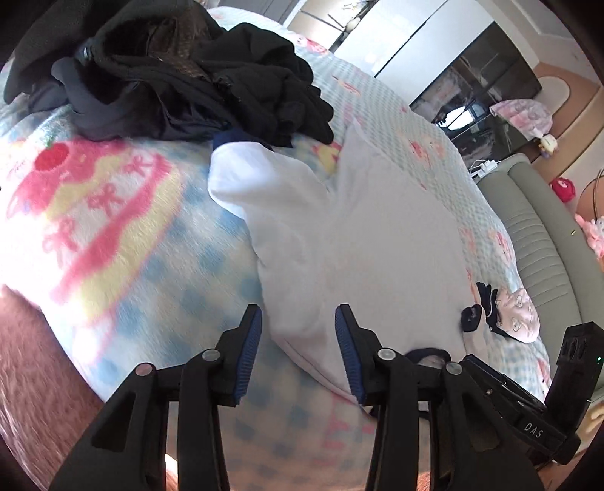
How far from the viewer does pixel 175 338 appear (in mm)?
98

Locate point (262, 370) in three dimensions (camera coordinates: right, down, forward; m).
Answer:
(-0.020, 0.073, 0.128)

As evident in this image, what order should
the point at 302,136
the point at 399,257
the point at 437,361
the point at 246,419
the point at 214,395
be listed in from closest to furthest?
the point at 214,395, the point at 246,419, the point at 437,361, the point at 399,257, the point at 302,136

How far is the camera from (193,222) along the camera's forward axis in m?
0.130

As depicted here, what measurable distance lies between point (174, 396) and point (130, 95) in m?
0.180

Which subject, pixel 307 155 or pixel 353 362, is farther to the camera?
pixel 307 155

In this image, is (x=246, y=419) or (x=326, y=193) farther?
(x=326, y=193)

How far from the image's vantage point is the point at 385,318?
196 millimetres

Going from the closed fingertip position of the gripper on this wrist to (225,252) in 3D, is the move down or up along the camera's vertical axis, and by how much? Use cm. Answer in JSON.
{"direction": "up", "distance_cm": 3.3}

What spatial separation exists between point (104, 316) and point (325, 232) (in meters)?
0.178

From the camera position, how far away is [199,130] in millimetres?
180

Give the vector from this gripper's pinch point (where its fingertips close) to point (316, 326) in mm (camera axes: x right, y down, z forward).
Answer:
(14, 17, 22)

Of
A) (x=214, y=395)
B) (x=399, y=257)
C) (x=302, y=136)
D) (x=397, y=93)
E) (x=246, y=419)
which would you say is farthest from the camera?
(x=397, y=93)

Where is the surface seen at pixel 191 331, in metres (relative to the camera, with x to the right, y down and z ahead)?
(-0.054, 0.042, 0.107)

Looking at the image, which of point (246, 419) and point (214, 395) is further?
point (246, 419)

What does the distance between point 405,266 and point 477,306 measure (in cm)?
18.0

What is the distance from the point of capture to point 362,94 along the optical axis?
2.324ft

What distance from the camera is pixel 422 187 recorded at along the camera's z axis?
51.2 centimetres

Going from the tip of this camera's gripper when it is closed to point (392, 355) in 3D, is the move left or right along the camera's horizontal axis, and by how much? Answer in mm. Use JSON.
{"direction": "right", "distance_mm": 36}

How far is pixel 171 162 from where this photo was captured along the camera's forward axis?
13.9cm

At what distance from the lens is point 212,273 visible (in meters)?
0.128

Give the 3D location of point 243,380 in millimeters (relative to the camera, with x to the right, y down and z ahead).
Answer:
(-19, 47, 74)

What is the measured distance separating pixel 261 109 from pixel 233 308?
18.6 cm

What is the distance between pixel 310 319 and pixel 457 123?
237.2cm

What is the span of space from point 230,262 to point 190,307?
3.8 cm

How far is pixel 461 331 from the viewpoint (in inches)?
10.39

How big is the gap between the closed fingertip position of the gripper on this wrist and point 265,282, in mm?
29
